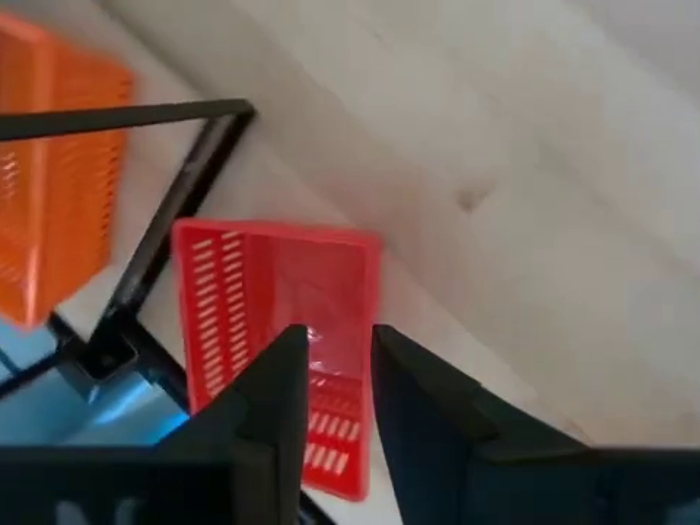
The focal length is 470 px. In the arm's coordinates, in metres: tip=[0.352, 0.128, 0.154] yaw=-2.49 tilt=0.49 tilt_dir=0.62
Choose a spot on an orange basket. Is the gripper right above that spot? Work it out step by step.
Orange basket: at (48, 206)
Where the gripper would land: (466, 203)
Error right in the image ≈ -0.192 m
Error up in the image ≈ -0.002 m
Image right, in the arm's axes = (cos(yaw), sin(yaw)) = (cos(-2.49), sin(-2.49)) = (-0.795, -0.606)
Image up, in the arm's axes = (-sin(yaw), cos(yaw)) = (0.606, -0.795)
Move = error right × image right + error up × image up = -0.192 × (-0.795, -0.606) + (-0.002) × (0.606, -0.795) = (0.151, 0.118) m
Target = tip + move = (0.352, 0.128) + (0.151, 0.118) = (0.503, 0.246) m
Length of the move = √(0.151² + 0.118²) = 0.192 m
Lined up (within 0.02 m)? 0.192 ≥ 0.02, so no
